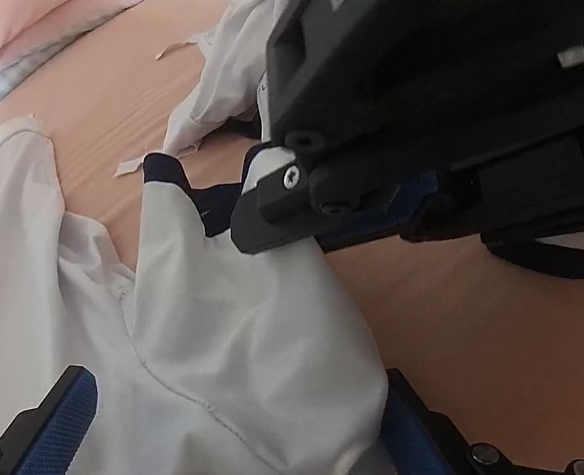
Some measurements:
* **closest between pixel (139, 41) and pixel (552, 322):** Pixel (552, 322)
* **deeper object, pixel (143, 38) vs pixel (63, 271):** Pixel (143, 38)
* **distance from pixel (143, 38) to pixel (6, 116):** 283 millimetres
* **pixel (116, 47) depth:** 458 millimetres
* **pixel (6, 116) depth from viewpoint:** 496 millimetres
* **pixel (205, 99) distance from viewpoint:** 196 millimetres
